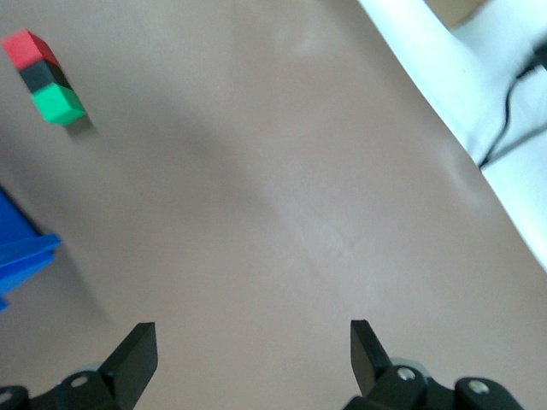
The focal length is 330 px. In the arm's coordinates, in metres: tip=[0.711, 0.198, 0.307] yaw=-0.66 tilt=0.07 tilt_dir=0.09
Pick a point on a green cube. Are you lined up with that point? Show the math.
Green cube: at (57, 102)
Going straight down, the gripper lands at: (255, 233)
Gap right in the image ≈ -0.240 m
Gap up in the image ≈ 0.173 m
Image right, in the arm's axes = (cos(yaw), sin(yaw)) = (cos(-0.66), sin(-0.66)) = (0.790, -0.613)
Image up, in the arm's axes = (-sin(yaw), cos(yaw)) = (0.613, 0.790)
Move = gap right · image right + gap up · image up = -0.240 · (0.790, -0.613) + 0.173 · (0.613, 0.790) = (-0.084, 0.284) m
Goal = tip + move = (0.711, 0.198) + (-0.084, 0.284) = (0.627, 0.482) m
Length of the move = √((-0.084)² + 0.284²) = 0.296 m
Lined up (within 0.02 m)? 0.296 ≥ 0.02, so no
